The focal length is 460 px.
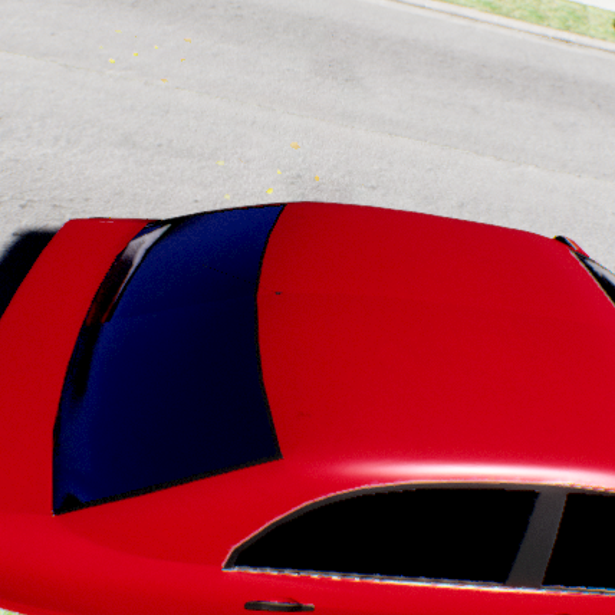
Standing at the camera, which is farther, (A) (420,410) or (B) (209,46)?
(B) (209,46)

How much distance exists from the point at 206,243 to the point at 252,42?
17.3ft

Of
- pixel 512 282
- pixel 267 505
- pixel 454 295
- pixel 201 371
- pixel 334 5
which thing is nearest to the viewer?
pixel 267 505

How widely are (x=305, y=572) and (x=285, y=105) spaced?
503cm

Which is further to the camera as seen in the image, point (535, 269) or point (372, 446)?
point (535, 269)

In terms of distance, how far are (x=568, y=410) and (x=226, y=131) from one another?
4.33 m

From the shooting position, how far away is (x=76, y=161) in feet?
13.8

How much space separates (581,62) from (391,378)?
9.09 m

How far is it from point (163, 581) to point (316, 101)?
534 cm

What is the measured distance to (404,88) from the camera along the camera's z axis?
622 centimetres

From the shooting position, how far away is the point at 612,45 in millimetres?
8476

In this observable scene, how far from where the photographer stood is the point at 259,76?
223 inches

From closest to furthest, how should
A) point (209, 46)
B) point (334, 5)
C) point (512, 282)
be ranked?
point (512, 282)
point (209, 46)
point (334, 5)

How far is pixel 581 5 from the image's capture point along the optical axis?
9.56 meters

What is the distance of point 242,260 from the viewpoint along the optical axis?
2015 millimetres

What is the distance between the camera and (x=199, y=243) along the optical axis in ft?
7.16

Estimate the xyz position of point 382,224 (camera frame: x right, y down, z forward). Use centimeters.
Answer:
(36, -41, 221)

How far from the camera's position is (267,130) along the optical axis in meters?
5.07

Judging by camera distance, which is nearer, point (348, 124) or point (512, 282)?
point (512, 282)

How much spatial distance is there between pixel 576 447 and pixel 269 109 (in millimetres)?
4807

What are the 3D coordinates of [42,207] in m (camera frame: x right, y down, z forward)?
(-2.30, -0.88, 3.84)

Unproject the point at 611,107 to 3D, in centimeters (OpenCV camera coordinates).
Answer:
(480, -320, 714)

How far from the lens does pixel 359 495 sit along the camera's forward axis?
5.05 ft
